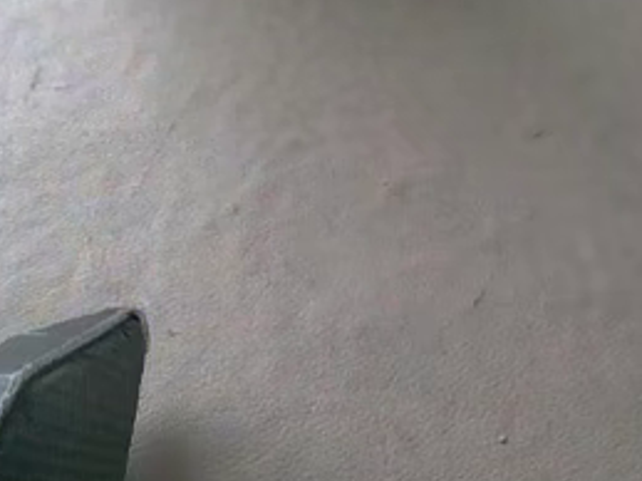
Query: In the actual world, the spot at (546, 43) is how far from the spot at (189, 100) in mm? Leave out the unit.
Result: 60
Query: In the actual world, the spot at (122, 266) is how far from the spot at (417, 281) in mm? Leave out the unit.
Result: 37
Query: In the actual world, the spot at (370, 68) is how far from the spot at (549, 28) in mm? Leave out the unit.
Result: 33
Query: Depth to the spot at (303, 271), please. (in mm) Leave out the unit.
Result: 124
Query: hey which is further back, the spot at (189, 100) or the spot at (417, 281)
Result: spot at (189, 100)
